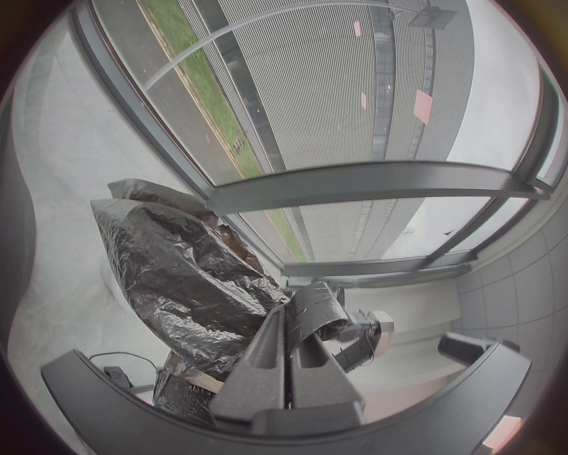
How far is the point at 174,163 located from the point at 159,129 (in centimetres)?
16.8

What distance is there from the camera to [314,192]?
60.5cm

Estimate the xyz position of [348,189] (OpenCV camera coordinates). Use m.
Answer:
(0.253, -0.151, 0.567)

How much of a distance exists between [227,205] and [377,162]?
72.4cm

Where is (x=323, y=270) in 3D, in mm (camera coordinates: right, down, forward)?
(526, 571, 1986)

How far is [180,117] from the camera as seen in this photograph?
1.506ft

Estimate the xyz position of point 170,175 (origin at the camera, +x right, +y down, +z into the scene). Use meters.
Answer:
(-0.515, -0.239, 0.576)

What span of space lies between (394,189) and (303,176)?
15.19 inches

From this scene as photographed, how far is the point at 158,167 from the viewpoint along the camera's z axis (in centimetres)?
51.0

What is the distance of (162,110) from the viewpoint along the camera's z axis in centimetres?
41.9

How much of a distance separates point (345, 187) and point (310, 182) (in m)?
0.147

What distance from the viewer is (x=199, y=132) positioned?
0.529m

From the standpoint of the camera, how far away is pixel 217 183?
806mm

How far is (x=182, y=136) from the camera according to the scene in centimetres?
54.0

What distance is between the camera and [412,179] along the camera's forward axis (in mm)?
507

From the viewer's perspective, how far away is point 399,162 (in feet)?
1.845
